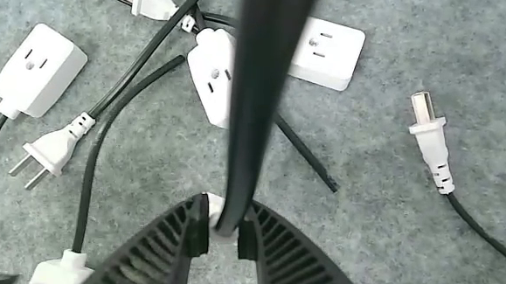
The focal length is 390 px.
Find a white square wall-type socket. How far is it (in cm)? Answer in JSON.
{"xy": [330, 46], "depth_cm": 21.2}
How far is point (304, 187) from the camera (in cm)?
21.6
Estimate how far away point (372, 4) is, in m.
0.237
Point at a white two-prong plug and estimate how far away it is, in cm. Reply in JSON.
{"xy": [52, 148], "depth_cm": 22.5}
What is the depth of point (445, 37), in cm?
22.7
